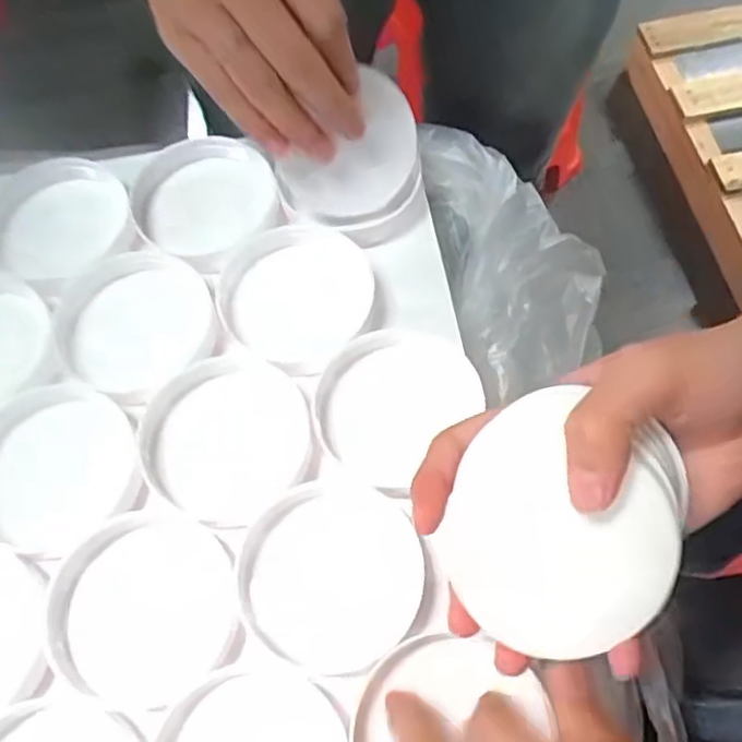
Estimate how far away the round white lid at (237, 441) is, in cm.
34.0
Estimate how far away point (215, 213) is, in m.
0.388
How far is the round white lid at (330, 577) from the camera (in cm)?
30.9
